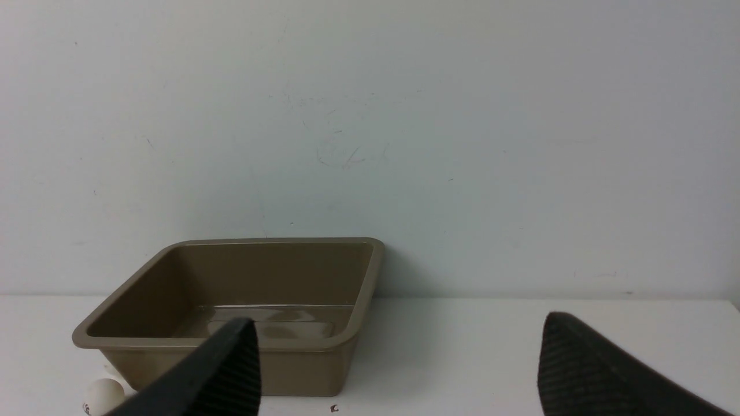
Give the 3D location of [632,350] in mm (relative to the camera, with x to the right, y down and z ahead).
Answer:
(277, 147, 582)

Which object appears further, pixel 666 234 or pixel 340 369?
pixel 666 234

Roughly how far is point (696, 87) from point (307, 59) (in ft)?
1.395

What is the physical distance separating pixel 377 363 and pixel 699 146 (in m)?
0.436

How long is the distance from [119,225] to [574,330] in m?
0.759

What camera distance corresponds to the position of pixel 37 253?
0.787m

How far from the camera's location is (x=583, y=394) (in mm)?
97

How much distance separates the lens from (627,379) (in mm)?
86

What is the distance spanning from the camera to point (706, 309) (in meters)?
0.638

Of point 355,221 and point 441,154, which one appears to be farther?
point 355,221

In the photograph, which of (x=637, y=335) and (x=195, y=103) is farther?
(x=195, y=103)

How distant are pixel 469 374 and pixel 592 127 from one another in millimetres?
308

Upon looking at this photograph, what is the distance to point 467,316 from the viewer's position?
0.667 m

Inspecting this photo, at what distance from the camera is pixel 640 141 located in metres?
0.594

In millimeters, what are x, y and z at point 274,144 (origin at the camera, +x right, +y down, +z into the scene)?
(-134, -92, 659)

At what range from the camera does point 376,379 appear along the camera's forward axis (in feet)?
1.888

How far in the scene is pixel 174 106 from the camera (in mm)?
657
